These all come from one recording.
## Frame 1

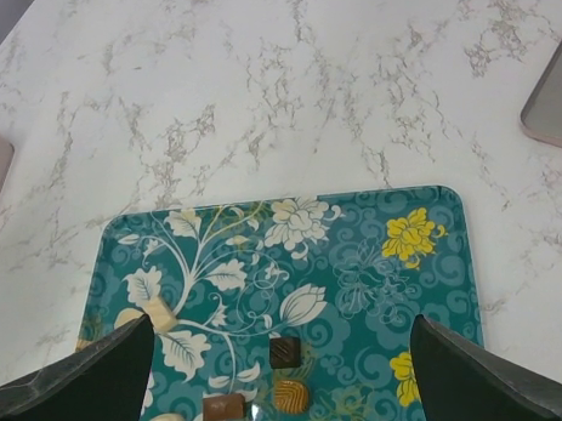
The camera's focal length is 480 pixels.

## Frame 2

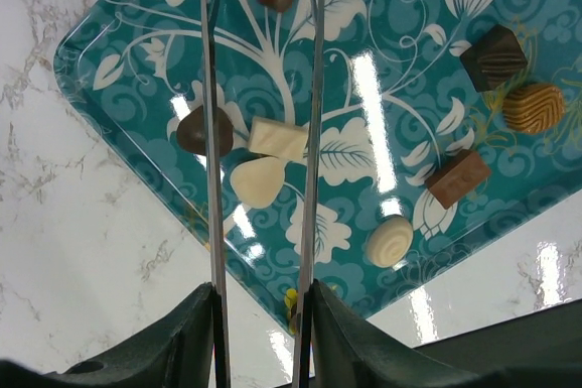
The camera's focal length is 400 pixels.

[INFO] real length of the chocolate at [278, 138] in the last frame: 35 mm
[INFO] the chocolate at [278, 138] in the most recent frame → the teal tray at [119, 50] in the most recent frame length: 105 mm
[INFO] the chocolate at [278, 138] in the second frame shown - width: 21 mm
